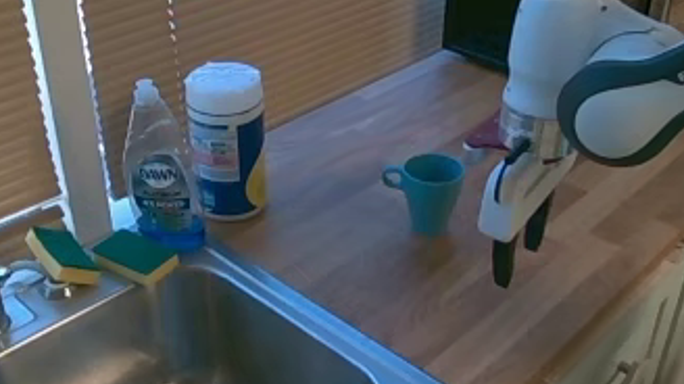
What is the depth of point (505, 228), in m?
0.87
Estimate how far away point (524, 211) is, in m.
0.90
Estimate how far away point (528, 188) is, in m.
0.89
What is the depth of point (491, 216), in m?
0.87
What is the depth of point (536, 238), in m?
1.02
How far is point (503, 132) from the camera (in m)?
0.90
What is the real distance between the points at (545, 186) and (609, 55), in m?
0.21
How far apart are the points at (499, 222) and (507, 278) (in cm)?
11.9
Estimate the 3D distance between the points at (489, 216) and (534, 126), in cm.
10.3
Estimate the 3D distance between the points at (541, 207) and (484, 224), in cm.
15.0
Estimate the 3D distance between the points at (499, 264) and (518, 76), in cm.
22.6
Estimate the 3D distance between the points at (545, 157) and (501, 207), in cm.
7.3
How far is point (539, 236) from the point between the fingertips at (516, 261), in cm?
4.5
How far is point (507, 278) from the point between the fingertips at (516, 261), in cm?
5.1
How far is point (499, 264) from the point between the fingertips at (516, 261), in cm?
5.9
